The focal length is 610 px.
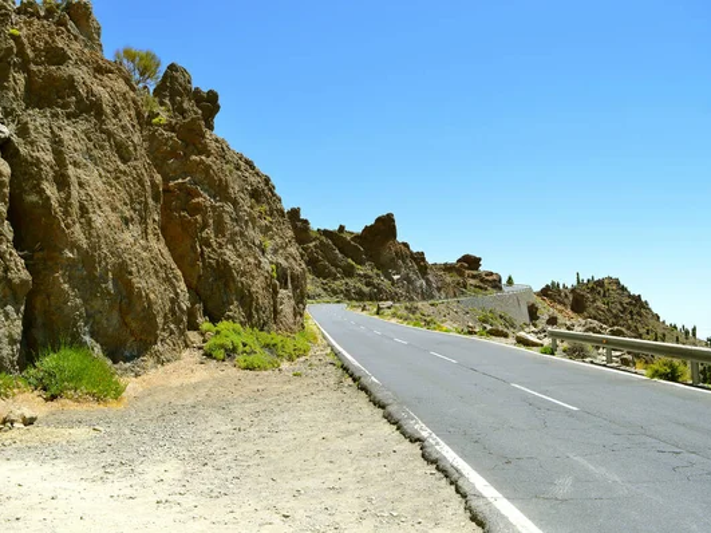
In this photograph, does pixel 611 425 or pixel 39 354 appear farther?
pixel 39 354

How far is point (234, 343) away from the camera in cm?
1770

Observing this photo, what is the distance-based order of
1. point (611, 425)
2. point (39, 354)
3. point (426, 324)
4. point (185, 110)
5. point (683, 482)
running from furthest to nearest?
point (426, 324)
point (185, 110)
point (39, 354)
point (611, 425)
point (683, 482)

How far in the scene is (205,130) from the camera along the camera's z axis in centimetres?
2234

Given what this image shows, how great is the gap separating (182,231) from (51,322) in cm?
711

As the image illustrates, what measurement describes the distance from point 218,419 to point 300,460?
3.20 metres

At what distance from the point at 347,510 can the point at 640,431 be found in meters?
5.08

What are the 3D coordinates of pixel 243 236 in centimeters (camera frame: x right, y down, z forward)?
(-411, -110, 2215)

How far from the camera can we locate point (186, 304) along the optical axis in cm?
1705

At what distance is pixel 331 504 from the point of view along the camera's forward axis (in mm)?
6101

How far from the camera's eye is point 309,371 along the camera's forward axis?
697 inches

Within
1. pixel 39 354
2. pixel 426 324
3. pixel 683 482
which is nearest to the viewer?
pixel 683 482

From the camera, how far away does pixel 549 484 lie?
6.45 meters

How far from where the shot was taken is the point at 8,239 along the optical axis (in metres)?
11.2

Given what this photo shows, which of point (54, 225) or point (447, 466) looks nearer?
point (447, 466)

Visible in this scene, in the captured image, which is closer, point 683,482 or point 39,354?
point 683,482

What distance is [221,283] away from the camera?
775 inches

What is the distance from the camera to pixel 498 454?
7.77 meters

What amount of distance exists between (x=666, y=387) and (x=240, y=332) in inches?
462

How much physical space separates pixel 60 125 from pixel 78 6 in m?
5.69

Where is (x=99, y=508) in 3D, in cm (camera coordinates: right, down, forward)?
(-241, 228, 568)

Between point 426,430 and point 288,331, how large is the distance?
16.1 m

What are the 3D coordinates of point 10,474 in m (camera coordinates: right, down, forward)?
(-3.81, 2.30, 6.61)
